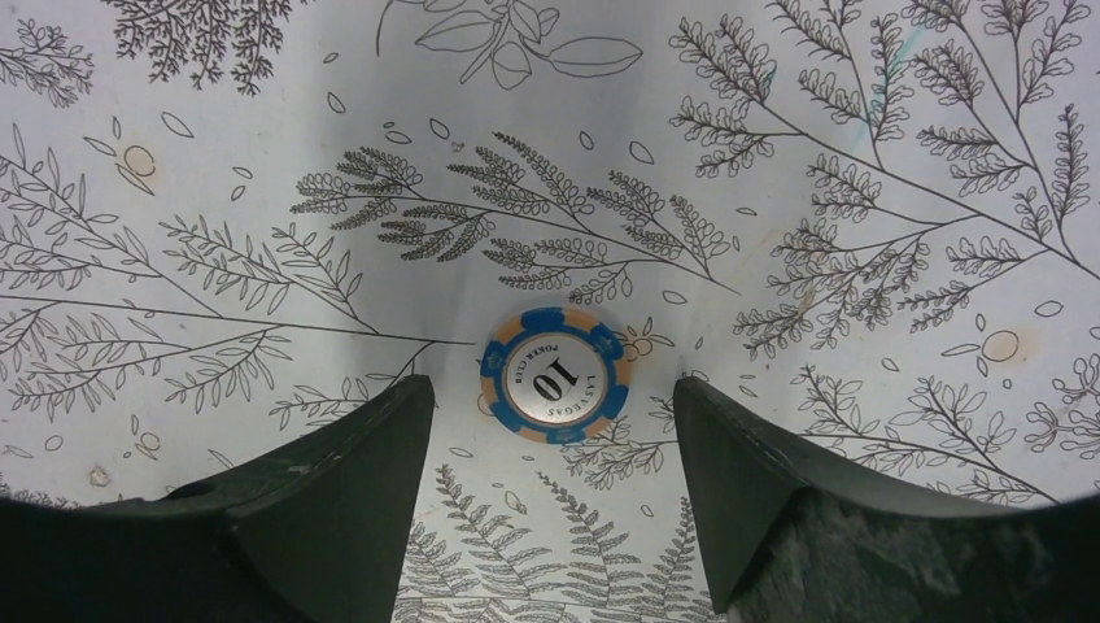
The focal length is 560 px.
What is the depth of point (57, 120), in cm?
13.4
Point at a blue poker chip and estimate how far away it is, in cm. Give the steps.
Position in the image: (555, 366)
Edge pixels: (481, 375), (629, 375)
Size in pixels = 629 − 481 = 148 px
True size ≈ 3.9 cm
Distance from the camera = focal length × true size / size in pixels = 560 × 3.9 / 148 = 14.8 cm
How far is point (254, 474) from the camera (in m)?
0.081
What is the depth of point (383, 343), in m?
0.151
